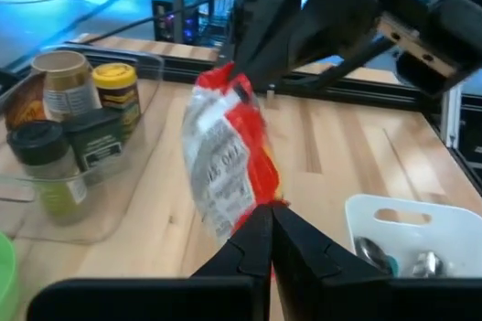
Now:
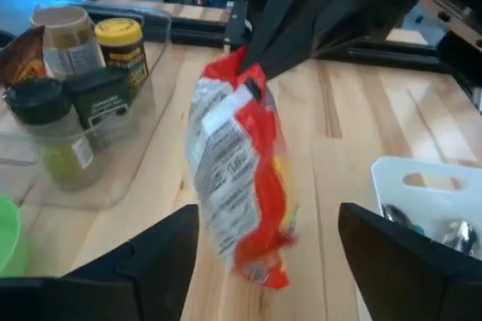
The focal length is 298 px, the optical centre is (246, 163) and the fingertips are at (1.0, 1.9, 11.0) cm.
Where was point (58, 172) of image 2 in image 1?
[52, 209]
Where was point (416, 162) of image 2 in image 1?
[386, 199]
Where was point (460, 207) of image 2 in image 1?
[428, 239]
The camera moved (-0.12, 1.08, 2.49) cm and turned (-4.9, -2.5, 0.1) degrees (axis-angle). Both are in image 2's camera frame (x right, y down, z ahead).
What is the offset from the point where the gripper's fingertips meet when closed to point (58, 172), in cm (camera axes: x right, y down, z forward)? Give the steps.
Match in image 1: (52, 209)
Lens distortion: small
With the camera's turn undone = (52, 209) rotated by (4.9, 2.5, -0.1) degrees = (72, 183)
Disparity in x = 72 - 58 = 14 px
Pixels from centre = 72 - 246 = -174 px
Depth = (focal length * move right - pixels from centre * move ahead) / disparity = (298 * (-0.12) - (-174) * 2.49) / 14 = (-35.76 - (-433.26)) / 14 = 397.5 / 14 = 28.4 cm
Right of the camera ~ -18.2 cm
Down from the camera ~ 0.9 cm
Offset = (right, down, depth) - fingertips = (-18.2, 0.9, 28.4) - (1.0, 1.9, 11.0) = (-19.2, -1.0, 17.4) cm
Would closing now pinch that exact spot? no
